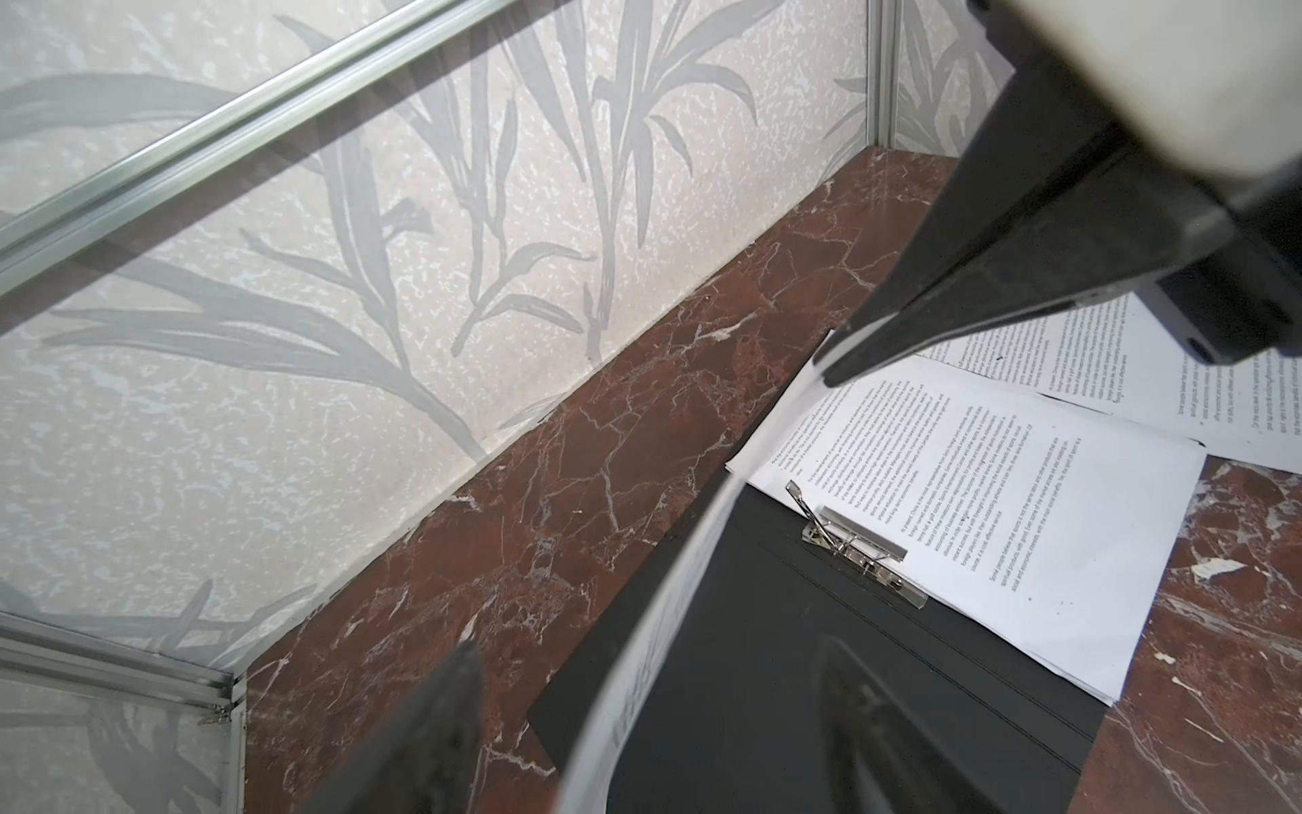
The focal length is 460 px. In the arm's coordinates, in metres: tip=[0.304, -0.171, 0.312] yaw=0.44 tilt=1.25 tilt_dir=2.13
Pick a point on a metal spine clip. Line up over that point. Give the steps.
Metal spine clip: at (834, 532)
Where the gripper would land: (796, 807)
Error right in the image ≈ 0.070 m
Error up in the image ≈ 0.168 m
Image right, in the arm's axes = (cos(yaw), sin(yaw)) = (cos(0.44), sin(0.44)) = (0.905, 0.426)
Image up, in the arm's axes = (-sin(yaw), cos(yaw)) = (-0.426, 0.905)
Move = error right × image right + error up × image up = 0.070 × (0.905, 0.426) + 0.168 × (-0.426, 0.905) = (-0.008, 0.182) m
New position = tip + move = (0.304, -0.171) + (-0.008, 0.182) = (0.296, 0.011) m
Distance to move = √((-0.008)² + 0.182²) = 0.182 m
Lined up already (within 0.02 m)? 0.182 ≥ 0.02, so no
